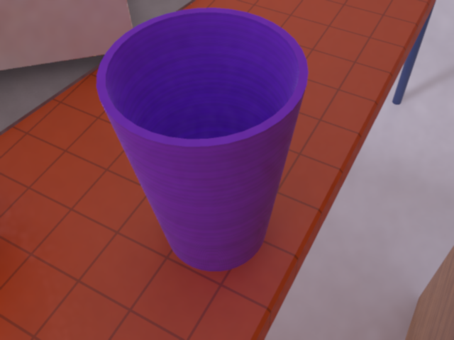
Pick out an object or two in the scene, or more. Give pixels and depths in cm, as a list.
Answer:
- cup [206,98]: 21.6 cm

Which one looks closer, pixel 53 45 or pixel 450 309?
pixel 53 45

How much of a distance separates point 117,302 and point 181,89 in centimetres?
10.1

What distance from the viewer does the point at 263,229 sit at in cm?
21.8

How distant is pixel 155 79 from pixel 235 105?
0.125 feet

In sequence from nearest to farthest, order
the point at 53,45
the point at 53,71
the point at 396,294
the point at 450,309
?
the point at 53,45 < the point at 53,71 < the point at 450,309 < the point at 396,294

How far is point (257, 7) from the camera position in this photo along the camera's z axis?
0.366m

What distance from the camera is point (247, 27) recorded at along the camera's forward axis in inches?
7.34

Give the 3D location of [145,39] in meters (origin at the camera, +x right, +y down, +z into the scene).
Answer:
(-0.031, -0.050, 0.185)

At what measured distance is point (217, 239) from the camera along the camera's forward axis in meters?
0.200

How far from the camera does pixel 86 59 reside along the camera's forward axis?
33.0 cm

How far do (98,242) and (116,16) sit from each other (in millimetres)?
140

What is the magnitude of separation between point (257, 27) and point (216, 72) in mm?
30

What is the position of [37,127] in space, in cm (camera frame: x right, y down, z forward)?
(-11.5, -2.6, 29.4)

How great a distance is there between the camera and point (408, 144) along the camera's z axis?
55.25 inches

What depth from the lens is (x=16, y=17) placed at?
0.924 feet

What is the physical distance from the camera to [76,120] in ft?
0.973

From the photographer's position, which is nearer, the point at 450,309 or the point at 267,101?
the point at 267,101
